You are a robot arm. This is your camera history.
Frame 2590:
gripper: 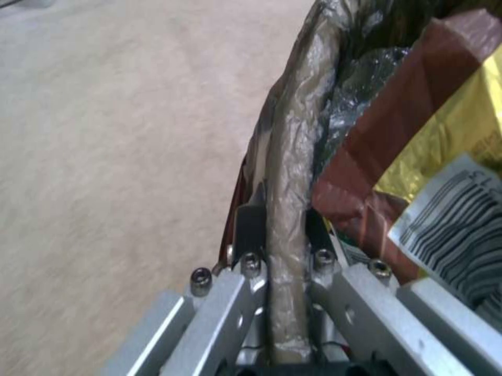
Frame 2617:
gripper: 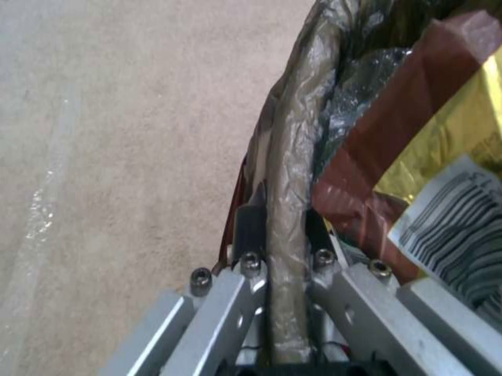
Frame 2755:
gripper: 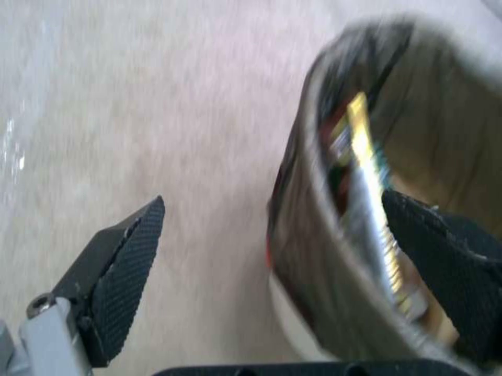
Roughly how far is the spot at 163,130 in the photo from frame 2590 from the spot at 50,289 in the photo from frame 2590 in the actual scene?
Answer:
Around 30.0 cm, point to point.
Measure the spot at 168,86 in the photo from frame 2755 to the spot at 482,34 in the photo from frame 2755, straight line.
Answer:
Looks like 73.0 cm.
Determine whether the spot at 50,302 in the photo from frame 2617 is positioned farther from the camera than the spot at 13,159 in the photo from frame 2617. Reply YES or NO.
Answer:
NO
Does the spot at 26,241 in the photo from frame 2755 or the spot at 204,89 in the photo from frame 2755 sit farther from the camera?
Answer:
The farther one is the spot at 204,89 in the photo from frame 2755.
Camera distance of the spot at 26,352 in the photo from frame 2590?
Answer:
About 35.8 cm from the camera.
